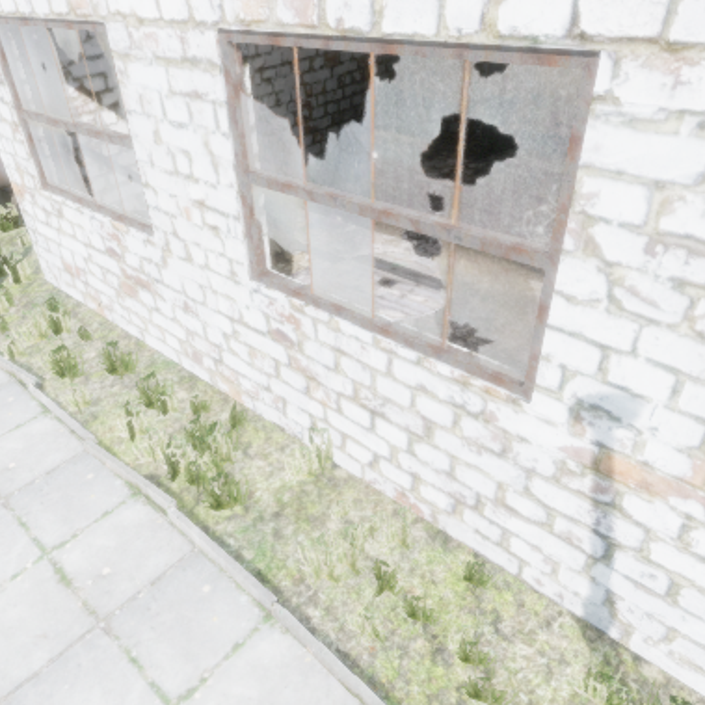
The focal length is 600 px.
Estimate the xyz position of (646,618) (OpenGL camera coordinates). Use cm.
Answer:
(204, -188, -429)

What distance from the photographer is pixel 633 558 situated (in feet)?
13.6

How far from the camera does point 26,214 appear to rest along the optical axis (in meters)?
8.96

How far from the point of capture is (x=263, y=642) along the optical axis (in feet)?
14.9

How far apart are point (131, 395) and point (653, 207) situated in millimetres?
5996

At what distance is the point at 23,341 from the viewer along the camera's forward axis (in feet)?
26.9

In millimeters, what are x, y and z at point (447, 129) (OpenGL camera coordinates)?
(2142, 5164, -14246)

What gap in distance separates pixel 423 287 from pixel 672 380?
366 centimetres

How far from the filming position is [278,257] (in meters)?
9.14

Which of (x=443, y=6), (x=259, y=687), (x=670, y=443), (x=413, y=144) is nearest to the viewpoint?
(x=443, y=6)

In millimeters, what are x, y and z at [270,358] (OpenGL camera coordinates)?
(-860, -66, -6069)

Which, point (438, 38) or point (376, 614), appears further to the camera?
point (376, 614)

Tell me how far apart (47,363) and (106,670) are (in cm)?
435

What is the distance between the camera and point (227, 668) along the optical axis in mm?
4381

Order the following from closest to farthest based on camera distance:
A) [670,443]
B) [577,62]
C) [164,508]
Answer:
[577,62], [670,443], [164,508]

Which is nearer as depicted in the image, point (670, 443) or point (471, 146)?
point (670, 443)

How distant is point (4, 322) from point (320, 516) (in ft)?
19.1

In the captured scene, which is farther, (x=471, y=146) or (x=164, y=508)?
(x=471, y=146)

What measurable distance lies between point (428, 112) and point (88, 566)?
12.6 m

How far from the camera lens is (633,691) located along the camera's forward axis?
4290 millimetres

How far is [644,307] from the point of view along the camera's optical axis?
332 cm

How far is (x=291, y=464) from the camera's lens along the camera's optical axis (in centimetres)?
615

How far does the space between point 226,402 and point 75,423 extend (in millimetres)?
1715
